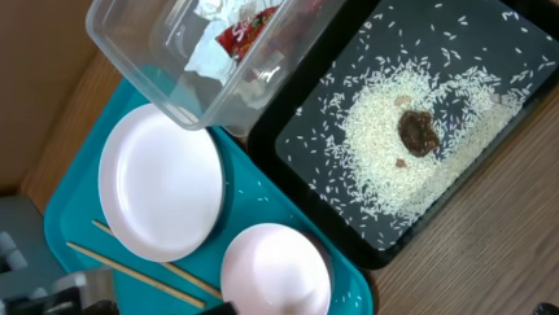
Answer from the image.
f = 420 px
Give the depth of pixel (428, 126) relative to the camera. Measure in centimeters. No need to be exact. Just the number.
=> 38
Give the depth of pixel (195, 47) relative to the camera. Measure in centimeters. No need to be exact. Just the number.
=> 50
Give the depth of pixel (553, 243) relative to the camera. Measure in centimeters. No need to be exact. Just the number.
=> 34
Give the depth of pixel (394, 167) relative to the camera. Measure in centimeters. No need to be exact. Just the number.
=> 40
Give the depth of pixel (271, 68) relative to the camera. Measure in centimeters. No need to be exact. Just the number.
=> 41
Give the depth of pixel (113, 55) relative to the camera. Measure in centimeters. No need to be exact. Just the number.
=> 44
